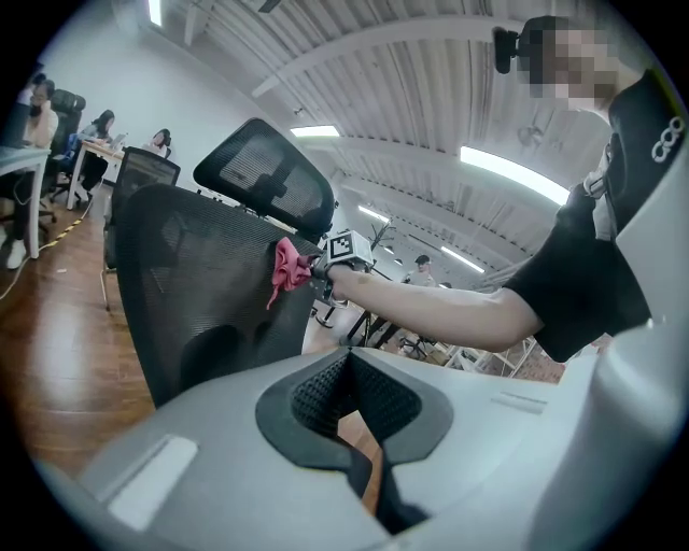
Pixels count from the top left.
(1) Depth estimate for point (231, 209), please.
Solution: 0.262 m
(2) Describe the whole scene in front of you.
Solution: You are in an office with a white ribbed ceiling and long bright lights, where several people are seated at desks in the background. On the right, a person in a black short-sleeved top reaches out with a device bearing a black-and-white marker, which holds a pink cloth against the back of a black mesh office chair. Your own gripper, with dark textured jaws, fills the bottom of the view.
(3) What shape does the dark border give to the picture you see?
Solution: The dark corners give the picture a rounded, fisheye look.
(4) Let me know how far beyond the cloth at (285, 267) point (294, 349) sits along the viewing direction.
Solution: 0.089 m
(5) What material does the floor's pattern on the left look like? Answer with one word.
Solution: Wood
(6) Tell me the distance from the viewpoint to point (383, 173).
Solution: 3.192 m
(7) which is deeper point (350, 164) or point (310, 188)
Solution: Point (350, 164)
